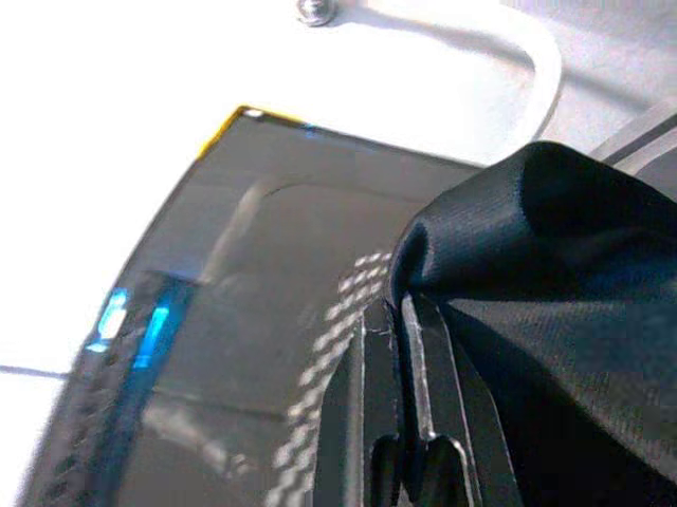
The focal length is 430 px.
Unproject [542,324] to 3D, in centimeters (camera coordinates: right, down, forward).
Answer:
(4.5, 1.7, 9.7)

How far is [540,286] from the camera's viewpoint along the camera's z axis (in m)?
0.099

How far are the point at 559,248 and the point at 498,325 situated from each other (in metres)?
0.022

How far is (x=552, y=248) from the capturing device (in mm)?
93

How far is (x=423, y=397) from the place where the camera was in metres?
0.073

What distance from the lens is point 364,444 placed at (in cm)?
6.7

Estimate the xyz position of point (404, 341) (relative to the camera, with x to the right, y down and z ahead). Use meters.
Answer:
(0.013, 0.018, 0.088)

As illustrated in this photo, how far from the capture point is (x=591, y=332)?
0.312 ft

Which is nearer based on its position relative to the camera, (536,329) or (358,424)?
(358,424)

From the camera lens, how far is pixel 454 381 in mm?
76

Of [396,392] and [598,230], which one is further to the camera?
[598,230]

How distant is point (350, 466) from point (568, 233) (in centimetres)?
6.9

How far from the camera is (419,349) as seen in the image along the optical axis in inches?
3.22

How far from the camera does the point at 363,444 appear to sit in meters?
0.067

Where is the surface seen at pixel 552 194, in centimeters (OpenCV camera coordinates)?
(4.6, -1.2, 9.3)

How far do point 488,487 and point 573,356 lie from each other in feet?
0.134

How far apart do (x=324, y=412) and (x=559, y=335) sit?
0.056 metres

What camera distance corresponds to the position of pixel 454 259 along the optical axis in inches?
3.78

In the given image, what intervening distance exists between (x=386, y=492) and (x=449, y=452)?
1.2 centimetres

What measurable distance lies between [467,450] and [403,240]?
5.2 centimetres
